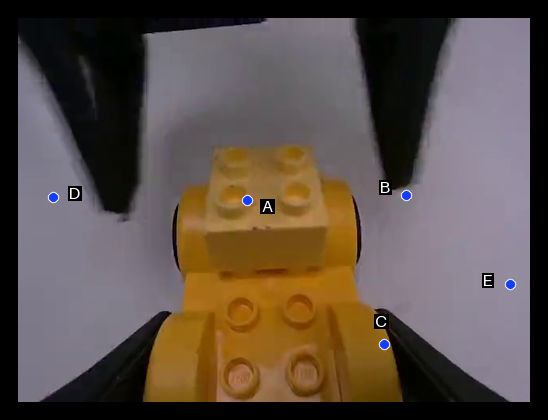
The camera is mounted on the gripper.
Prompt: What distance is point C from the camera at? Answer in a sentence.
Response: Point C is at a depth of 2.8 inches.

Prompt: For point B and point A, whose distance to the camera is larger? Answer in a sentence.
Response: Between point B and point A, the greater distance from the camera belongs to point B.

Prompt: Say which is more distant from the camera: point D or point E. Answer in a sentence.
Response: Of point D and point E, the one sitting further away is point D.

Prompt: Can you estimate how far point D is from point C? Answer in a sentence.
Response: Point C and point D sit about 6.3 inches from each other.

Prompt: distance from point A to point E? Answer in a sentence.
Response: Point A and point E sit about 4.1 inches from each other.

